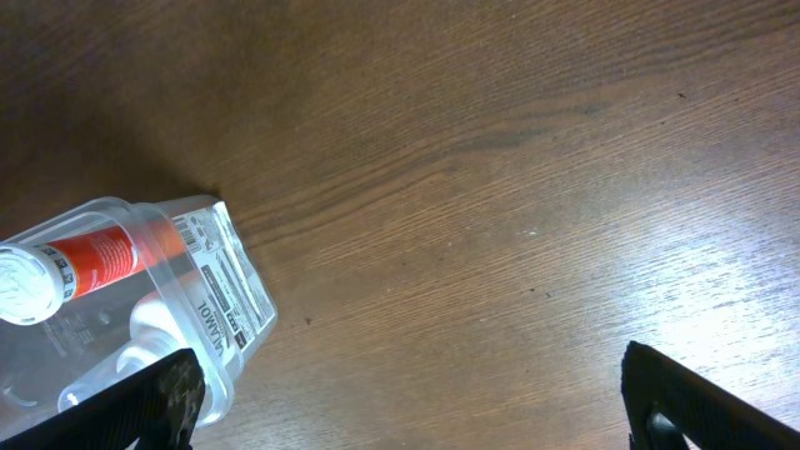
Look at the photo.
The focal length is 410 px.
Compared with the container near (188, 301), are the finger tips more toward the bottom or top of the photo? Bottom.
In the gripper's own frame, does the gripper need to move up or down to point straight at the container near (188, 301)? Down.
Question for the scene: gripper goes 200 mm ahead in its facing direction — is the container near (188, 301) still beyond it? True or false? False.
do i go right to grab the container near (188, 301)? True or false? False.
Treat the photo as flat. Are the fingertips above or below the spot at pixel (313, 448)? Above.
